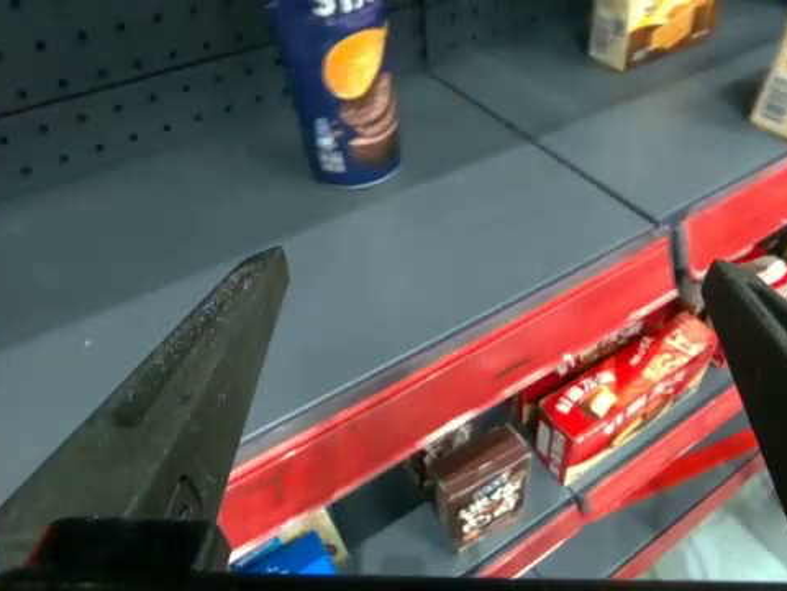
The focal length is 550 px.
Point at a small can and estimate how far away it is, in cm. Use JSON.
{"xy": [330, 32], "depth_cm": 29.9}
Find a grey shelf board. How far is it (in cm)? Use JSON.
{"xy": [71, 270], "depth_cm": 33.5}
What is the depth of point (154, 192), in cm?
38.6
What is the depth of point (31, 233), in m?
0.362
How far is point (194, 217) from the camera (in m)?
0.366
